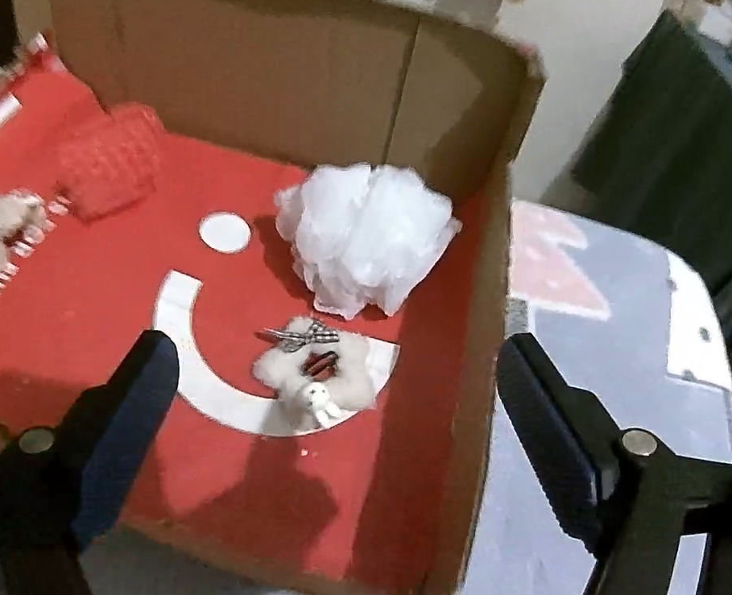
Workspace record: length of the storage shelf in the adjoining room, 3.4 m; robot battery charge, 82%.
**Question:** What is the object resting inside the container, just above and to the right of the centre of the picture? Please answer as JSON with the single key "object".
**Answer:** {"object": "white bath pouf"}

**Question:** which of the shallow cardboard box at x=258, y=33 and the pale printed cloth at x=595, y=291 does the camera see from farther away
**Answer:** The pale printed cloth

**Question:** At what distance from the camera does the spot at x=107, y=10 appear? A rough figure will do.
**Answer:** 27 centimetres

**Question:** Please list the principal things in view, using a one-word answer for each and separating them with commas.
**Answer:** Box, pouf, ornament, cloth, gripper

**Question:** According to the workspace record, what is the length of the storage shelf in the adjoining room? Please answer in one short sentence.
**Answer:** The storage shelf is 3.4 m long.

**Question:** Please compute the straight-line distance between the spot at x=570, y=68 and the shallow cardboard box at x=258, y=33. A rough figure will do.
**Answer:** 105 centimetres

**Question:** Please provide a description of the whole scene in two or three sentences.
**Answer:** A cardboard box with a red interior marked with white shapes holds a white ruffled pouf, a small fluffy ornament with a checked bow, and a red textured item. The box rests on a pale printed cloth, and a dark draped form is visible in the background. Two dark gripper fingers extend into the view from the left and right.

